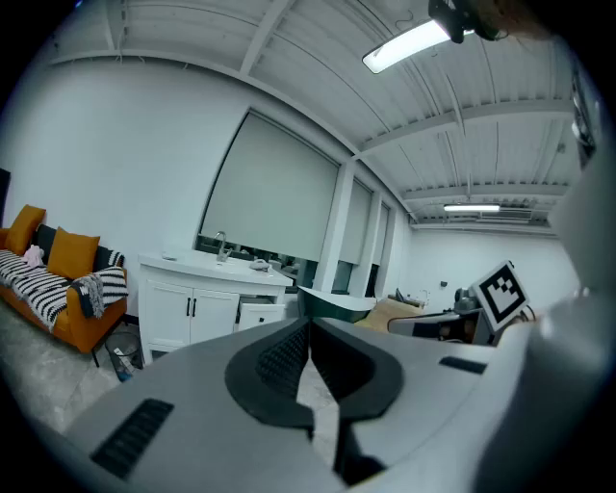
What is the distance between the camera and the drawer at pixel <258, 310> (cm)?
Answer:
approximately 87.0 centimetres
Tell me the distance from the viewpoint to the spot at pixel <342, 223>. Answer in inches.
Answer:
approximately 85.3 inches
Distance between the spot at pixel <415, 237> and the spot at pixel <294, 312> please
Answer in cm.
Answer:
approximately 436.9 centimetres
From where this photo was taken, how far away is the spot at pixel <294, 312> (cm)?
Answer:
approximately 175.1 centimetres
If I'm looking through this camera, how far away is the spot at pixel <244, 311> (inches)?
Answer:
approximately 32.3 inches
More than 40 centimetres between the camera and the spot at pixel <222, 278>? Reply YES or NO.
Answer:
YES
